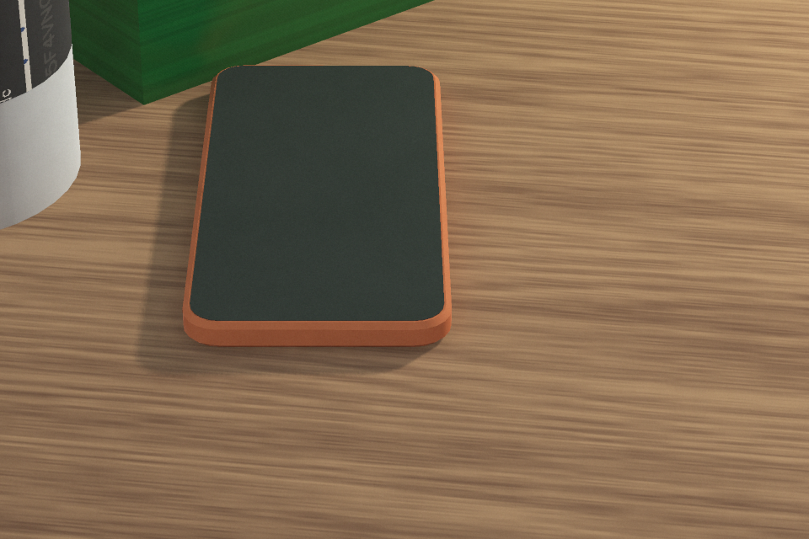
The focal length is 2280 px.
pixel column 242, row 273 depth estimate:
0.62 m
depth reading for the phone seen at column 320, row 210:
0.65 m
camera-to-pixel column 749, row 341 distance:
0.61 m
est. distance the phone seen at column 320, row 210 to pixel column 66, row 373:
0.10 m
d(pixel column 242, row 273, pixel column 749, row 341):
0.14 m
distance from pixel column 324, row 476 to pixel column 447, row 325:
0.07 m
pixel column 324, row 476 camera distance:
0.56 m
